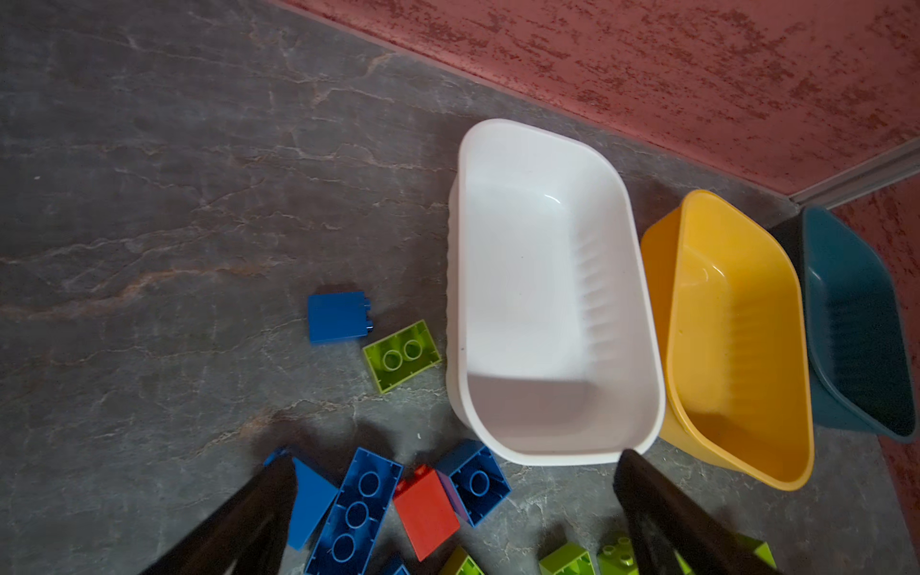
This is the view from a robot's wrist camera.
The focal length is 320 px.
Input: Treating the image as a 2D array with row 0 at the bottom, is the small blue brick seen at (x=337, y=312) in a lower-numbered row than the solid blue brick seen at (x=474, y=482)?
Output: no
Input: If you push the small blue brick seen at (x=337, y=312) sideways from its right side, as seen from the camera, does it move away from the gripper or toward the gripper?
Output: away from the gripper
